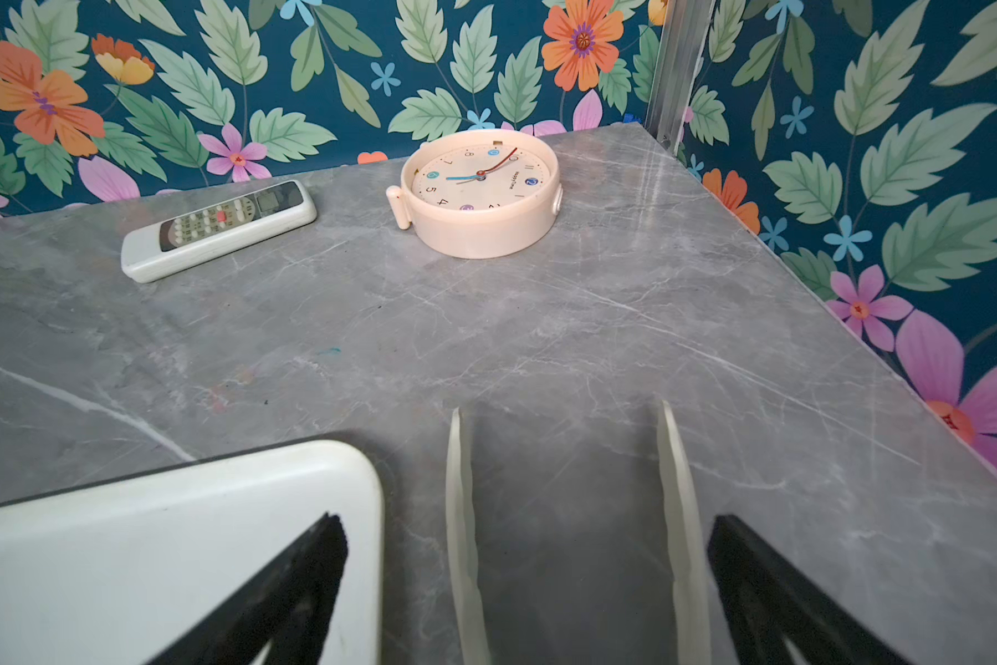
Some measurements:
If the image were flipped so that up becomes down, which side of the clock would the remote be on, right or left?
Left.

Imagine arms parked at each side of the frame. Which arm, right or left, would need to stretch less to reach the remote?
Left.

